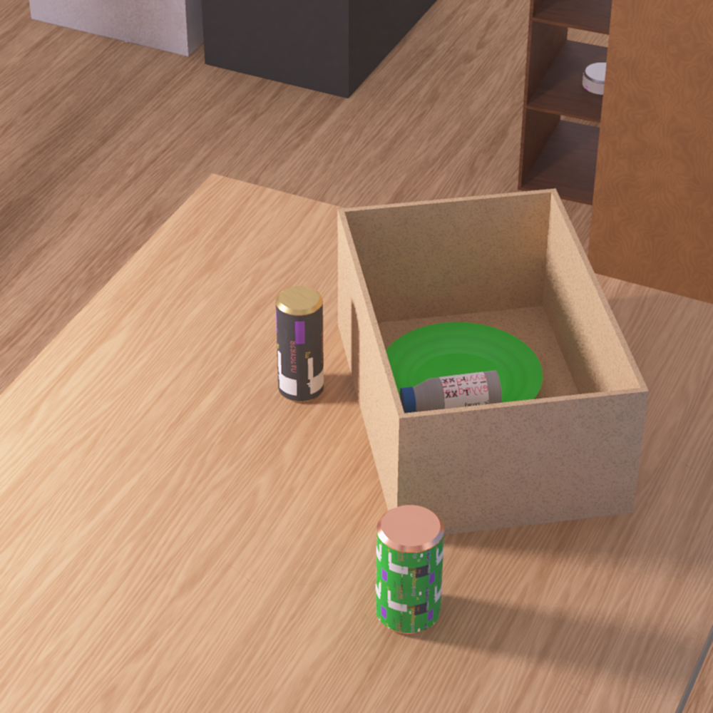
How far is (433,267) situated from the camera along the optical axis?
2260 millimetres

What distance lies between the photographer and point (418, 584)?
1.852 metres

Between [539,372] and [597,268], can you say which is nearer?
[539,372]

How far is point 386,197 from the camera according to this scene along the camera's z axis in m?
4.038

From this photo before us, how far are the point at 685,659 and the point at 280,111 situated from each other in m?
2.634

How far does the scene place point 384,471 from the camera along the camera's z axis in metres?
2.036

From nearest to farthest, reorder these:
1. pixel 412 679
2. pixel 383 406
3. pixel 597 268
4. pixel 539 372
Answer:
1. pixel 412 679
2. pixel 383 406
3. pixel 539 372
4. pixel 597 268

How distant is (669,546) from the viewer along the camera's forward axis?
199.9 cm

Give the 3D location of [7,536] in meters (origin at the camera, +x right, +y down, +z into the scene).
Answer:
(-0.370, 0.191, 2.008)

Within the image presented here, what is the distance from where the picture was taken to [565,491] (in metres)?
2.003

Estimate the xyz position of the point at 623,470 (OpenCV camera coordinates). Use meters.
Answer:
(0.282, 0.120, 1.998)

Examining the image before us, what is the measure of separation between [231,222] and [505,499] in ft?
2.167

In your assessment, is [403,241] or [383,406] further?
[403,241]

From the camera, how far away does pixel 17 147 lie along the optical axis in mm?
4191

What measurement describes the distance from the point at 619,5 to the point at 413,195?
82.6cm

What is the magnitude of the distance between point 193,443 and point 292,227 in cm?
43.8

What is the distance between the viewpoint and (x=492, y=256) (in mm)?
2265
